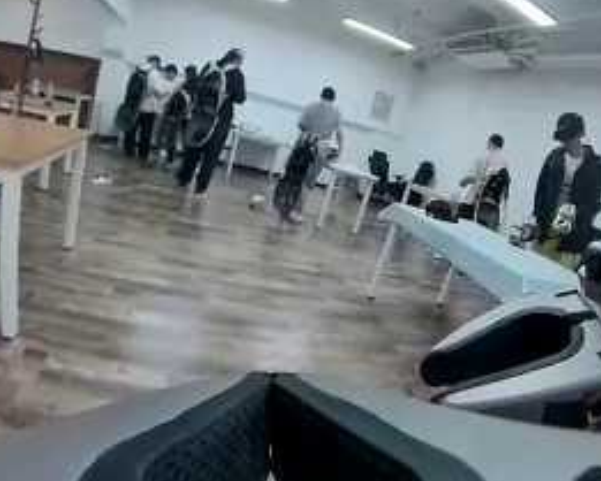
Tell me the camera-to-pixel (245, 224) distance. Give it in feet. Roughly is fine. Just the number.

11

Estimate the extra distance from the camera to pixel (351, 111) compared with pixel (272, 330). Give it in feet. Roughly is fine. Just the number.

13

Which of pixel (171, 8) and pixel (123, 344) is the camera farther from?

pixel (171, 8)

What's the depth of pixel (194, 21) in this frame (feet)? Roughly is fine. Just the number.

16

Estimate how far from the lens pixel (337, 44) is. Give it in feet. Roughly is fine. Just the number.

18

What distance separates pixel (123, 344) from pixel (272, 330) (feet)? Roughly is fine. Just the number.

3

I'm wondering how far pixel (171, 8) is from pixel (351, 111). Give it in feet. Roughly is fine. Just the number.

12

